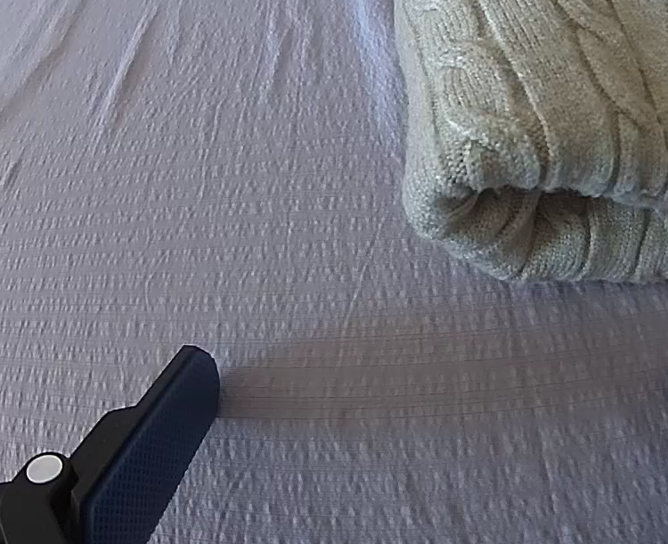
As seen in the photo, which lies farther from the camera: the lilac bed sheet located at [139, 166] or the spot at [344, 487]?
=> the lilac bed sheet located at [139, 166]
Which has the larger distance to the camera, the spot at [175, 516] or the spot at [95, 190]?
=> the spot at [95, 190]
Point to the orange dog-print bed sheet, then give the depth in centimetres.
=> I can't find the orange dog-print bed sheet in this picture.
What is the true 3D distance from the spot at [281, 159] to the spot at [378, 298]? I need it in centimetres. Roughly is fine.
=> 5 centimeters
